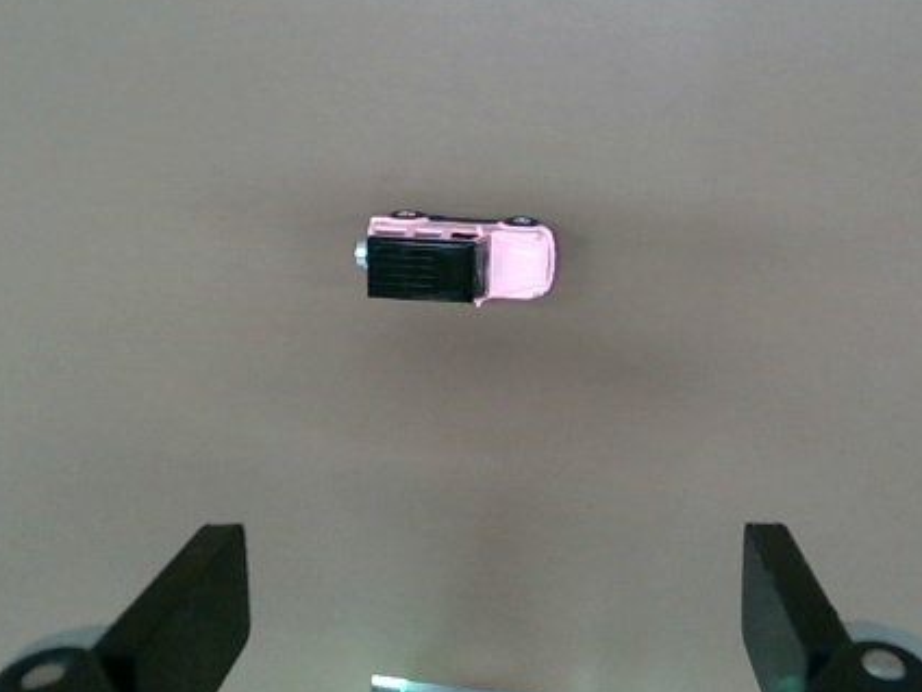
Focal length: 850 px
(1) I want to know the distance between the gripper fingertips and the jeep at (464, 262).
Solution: Measured from the fingertips, the jeep at (464, 262) is 0.385 meters away.
